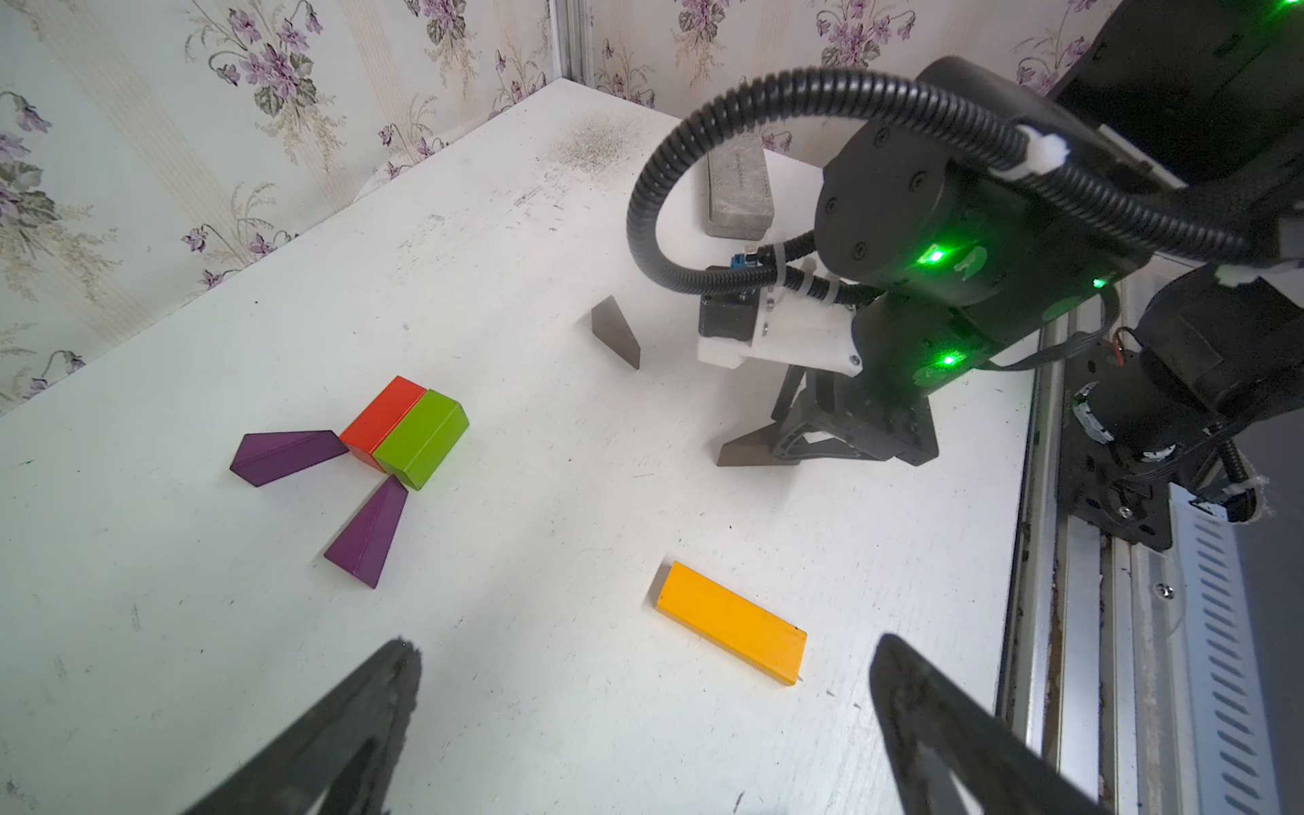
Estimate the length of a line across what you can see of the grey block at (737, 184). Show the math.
Physical span ≈ 6.8 cm
Edges: (708, 184), (769, 185)
Span in the image = √((769 − 708)² + (185 − 184)²) = 61 px
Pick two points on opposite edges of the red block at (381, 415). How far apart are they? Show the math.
Physical span ≈ 6.3 cm
Edges: (358, 458), (402, 378)
Span in the image = √((402 − 358)² + (458 − 378)²) = 91 px
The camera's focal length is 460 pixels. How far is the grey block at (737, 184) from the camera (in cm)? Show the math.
Depth = focal length × physical span ÷ span in the image = 460 × 6.8 ÷ 61 = 51.3 cm
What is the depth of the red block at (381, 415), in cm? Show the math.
Depth = focal length × physical span ÷ span in the image = 460 × 6.3 ÷ 91 = 31.8 cm
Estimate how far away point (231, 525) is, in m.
0.313
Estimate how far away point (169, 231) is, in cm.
41.8
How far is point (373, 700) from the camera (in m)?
0.081
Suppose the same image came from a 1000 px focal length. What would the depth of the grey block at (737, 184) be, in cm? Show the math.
Depth = focal length × physical span ÷ span in the image = 1000 × 6.8 ÷ 61 = 111.5 cm
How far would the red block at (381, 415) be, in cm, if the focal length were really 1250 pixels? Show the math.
Depth = focal length × physical span ÷ span in the image = 1250 × 6.3 ÷ 91 = 86.5 cm
